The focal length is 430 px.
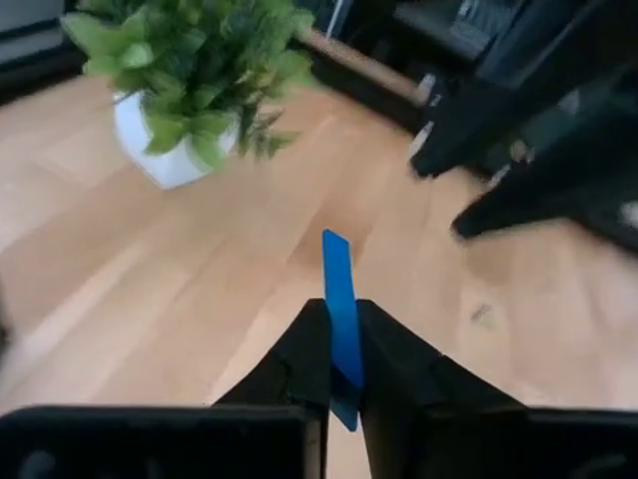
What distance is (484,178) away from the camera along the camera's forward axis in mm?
560

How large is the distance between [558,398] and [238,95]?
32.2 centimetres

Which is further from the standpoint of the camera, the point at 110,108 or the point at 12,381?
the point at 110,108

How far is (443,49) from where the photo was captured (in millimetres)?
785

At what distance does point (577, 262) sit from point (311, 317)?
0.51m

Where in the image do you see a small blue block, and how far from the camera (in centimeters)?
(338, 319), 9.2 centimeters

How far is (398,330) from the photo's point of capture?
0.282ft

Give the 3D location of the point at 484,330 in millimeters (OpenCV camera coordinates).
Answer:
(132, 73, 353)

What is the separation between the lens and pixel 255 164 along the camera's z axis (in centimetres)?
38.6

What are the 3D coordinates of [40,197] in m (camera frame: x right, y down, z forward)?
(-0.179, -0.027, 0.266)

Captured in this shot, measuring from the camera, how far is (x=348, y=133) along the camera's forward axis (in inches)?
19.60

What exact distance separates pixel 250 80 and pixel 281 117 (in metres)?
0.18

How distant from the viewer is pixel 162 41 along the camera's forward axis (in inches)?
9.29

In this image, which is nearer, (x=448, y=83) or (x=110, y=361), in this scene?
(x=110, y=361)

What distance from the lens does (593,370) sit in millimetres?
375

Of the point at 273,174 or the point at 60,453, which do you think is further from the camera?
the point at 273,174

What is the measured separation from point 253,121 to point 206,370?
0.532ft

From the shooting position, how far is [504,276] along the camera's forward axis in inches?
16.59
